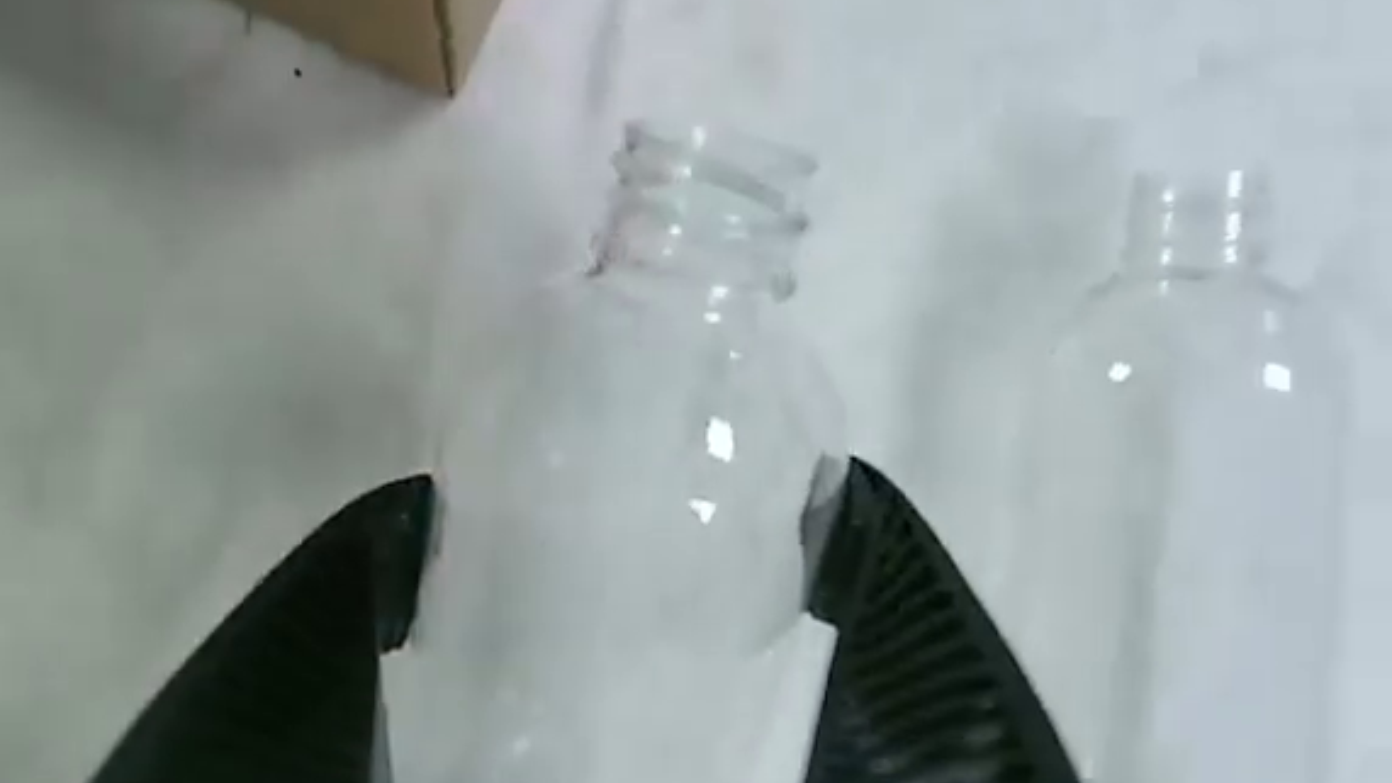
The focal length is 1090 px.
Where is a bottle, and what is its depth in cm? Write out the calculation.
Position in the image: (1166, 613)
Opposite edges: (1014, 559), (1334, 577)
Size in the image = √((1334 − 1014)² + (577 − 559)²) = 321 px
Real size ≈ 5.7 cm
Depth = focal length × real size / size in the image = 1090 × 5.7 / 321 = 19.4 cm
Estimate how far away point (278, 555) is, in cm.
16.7
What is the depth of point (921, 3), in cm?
19.0
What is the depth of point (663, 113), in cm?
18.2
